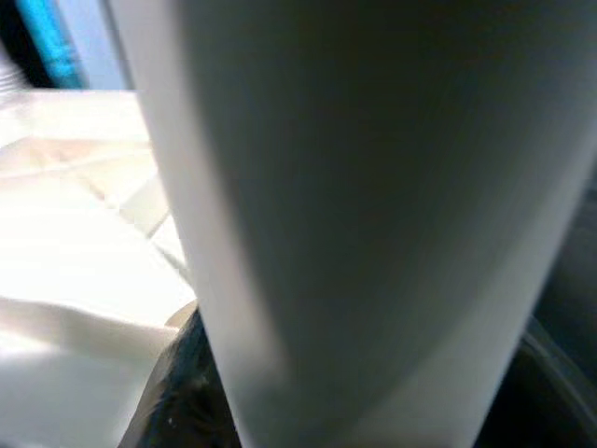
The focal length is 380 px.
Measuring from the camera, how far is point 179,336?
0.221ft

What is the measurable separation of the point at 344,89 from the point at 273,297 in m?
0.029

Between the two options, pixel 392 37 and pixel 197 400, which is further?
pixel 197 400

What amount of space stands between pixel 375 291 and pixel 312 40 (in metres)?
0.032

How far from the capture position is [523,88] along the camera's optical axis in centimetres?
4.1

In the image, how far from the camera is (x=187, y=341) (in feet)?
0.212

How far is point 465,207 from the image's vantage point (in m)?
0.047

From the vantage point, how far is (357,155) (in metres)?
0.041

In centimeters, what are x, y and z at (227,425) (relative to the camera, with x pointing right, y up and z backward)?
(-1.2, -3.4, -6.2)

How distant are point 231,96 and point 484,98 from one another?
1.09 inches

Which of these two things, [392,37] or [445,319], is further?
[445,319]

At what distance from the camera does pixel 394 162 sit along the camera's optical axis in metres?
0.042

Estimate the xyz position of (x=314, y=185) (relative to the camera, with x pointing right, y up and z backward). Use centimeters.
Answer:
(0.2, 0.4, -4.4)

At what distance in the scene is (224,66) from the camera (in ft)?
0.133

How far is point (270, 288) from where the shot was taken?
2.06 inches

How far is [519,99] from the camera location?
0.042 m

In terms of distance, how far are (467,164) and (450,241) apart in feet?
0.034

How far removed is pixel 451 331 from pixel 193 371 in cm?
4.1

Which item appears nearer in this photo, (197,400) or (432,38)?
(432,38)

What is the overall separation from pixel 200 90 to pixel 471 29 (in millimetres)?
29

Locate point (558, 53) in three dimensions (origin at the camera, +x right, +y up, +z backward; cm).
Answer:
(2.7, 1.7, -4.0)
